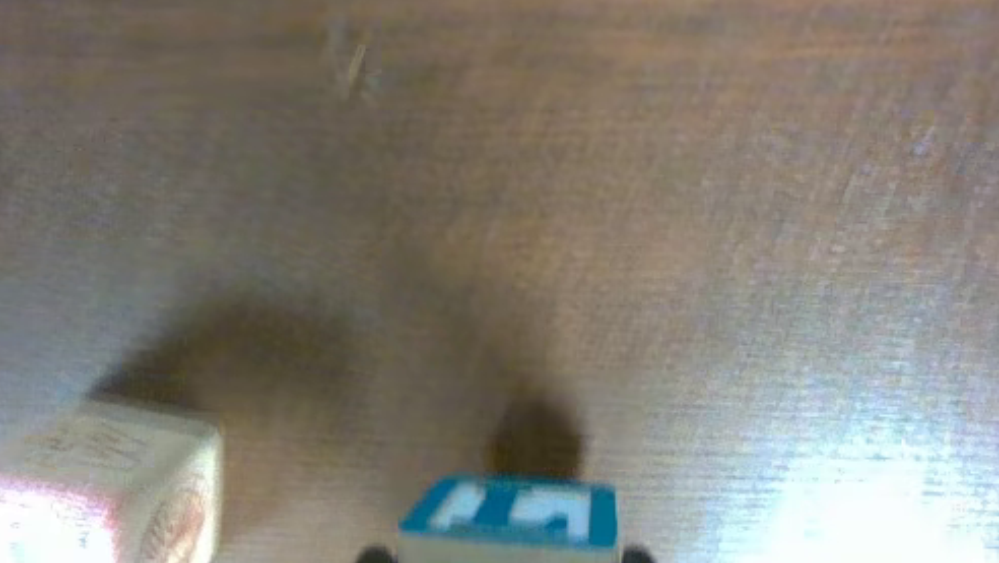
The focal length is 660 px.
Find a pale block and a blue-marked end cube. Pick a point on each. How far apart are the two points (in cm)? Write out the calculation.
Pale block: at (76, 517), depth: about 9.6 cm
Blue-marked end cube: at (478, 509), depth: about 9.5 cm
Offset in the image plane: about 5.9 cm
Depth offset = 9.6 - 9.5 = 0.1 cm
Total distance = sqrt(offset in the image plane^2 + depth offset^2) = sqrt(5.9^2 + 0.1^2) = 5.9 cm
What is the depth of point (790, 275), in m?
0.110
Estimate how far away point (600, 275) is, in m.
0.112
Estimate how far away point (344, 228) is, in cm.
11.4
